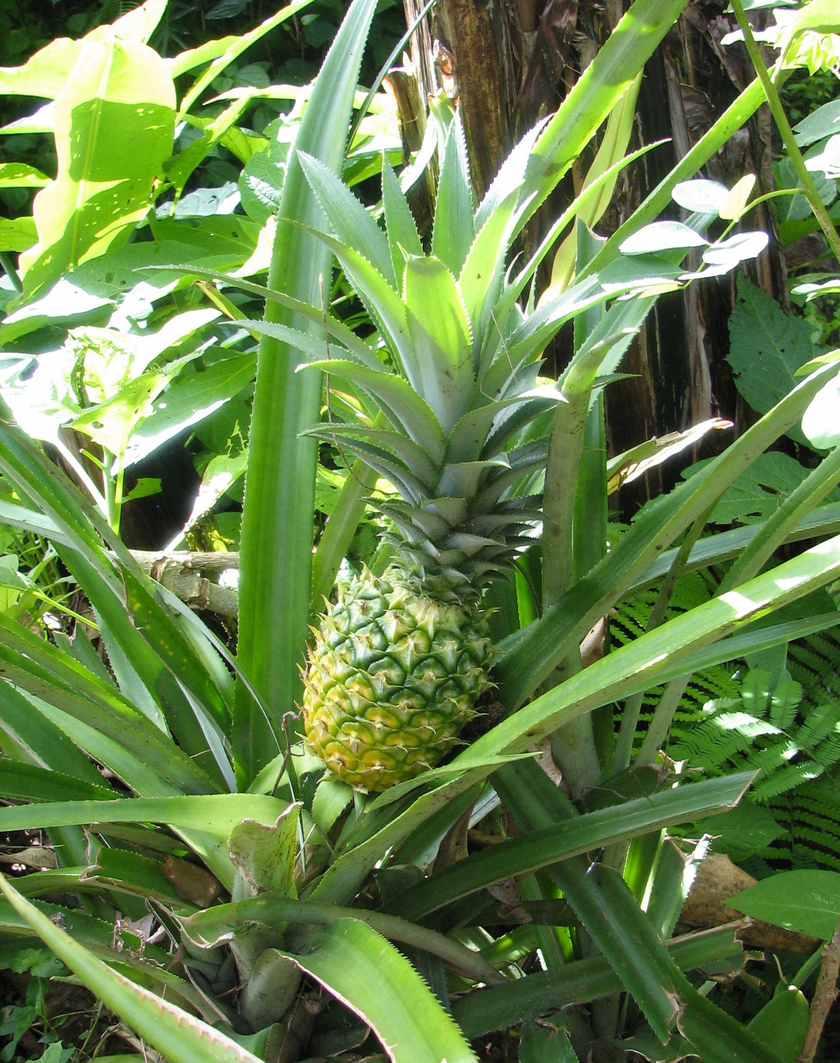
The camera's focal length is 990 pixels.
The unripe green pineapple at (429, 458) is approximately 13.9 cm in width.
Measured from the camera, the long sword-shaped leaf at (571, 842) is 56.8 cm away.
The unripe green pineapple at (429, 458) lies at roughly 60.1 cm from the camera.
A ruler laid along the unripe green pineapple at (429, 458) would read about 39.4 cm.
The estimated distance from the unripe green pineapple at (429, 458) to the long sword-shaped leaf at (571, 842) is 24.0 cm.
